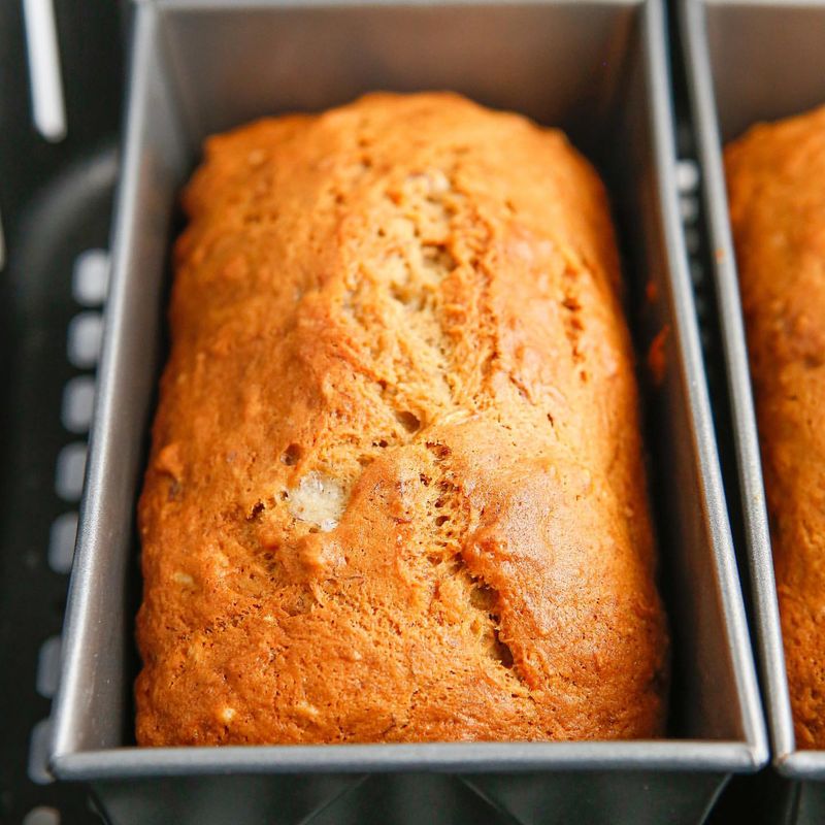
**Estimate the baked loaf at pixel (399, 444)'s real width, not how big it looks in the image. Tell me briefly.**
Around 10cm, I'd say.

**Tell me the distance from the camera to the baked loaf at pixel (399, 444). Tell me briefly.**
The depth is 34cm.

